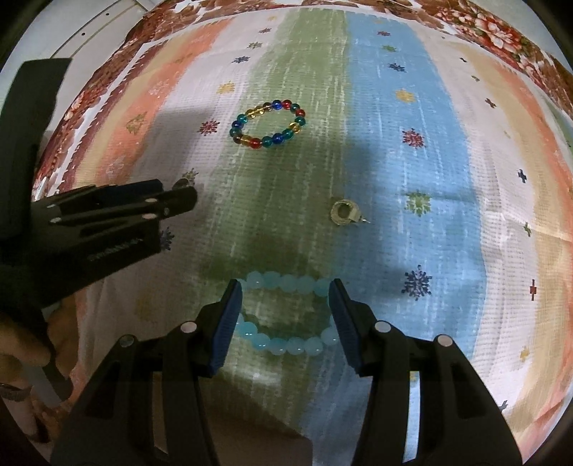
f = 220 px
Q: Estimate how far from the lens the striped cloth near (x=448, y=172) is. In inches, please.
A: 5.5 in
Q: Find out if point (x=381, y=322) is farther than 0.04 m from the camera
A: Yes
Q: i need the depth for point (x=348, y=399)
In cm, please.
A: 10.8 cm
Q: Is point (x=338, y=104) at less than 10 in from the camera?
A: Yes
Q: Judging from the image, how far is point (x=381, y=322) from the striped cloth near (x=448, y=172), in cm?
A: 14.0 cm
